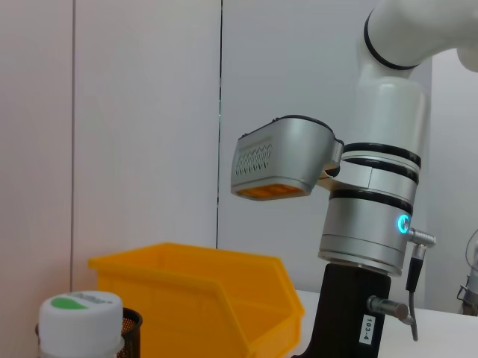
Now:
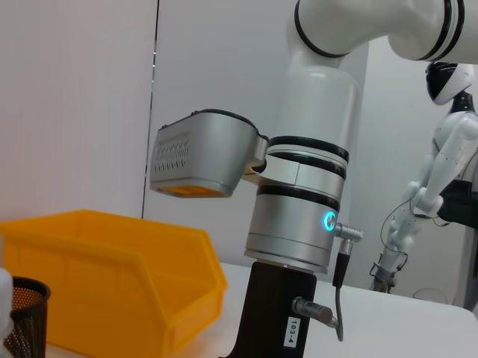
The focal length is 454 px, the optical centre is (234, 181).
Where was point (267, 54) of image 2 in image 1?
[328, 81]
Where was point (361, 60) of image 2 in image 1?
[425, 79]
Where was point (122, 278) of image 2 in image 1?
[203, 305]
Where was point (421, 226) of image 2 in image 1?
out of view
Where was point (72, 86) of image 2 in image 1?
[149, 130]
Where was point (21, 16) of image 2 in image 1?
[102, 73]
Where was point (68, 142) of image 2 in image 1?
[147, 181]
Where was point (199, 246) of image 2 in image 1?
[274, 273]
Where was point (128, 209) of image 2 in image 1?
[203, 242]
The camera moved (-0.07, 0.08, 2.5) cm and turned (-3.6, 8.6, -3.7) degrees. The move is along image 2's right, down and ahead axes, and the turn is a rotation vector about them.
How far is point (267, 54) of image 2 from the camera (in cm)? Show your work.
In image 1: (328, 81)
Lens distortion: small
Corrected for the turn = (328, 81) rotated by (3.6, -8.6, 3.7) degrees = (267, 57)
Disparity in y = 57 - 54 = 3 px, too small to triangulate
Depth by eye: about 85.0 cm
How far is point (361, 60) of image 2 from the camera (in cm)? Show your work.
In image 1: (425, 79)
Lens distortion: small
Corrected for the turn = (425, 79) rotated by (3.6, -8.6, 3.7) degrees = (358, 65)
Disparity in y = 65 - 60 = 5 px, too small to triangulate
Depth by eye: about 80.8 cm
